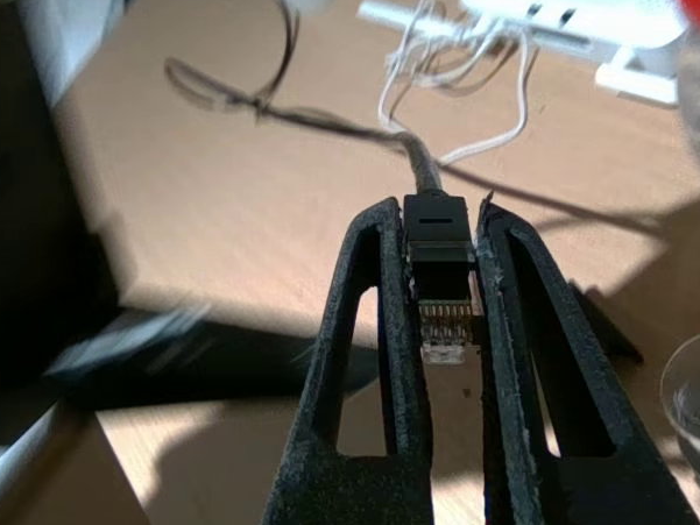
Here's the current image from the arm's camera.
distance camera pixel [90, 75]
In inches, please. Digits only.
41.5

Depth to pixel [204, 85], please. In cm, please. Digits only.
82.6

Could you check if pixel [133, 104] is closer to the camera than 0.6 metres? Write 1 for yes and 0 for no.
0

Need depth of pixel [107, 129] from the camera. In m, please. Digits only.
0.927

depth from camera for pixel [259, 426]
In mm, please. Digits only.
515

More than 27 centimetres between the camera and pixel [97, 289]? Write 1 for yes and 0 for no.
0

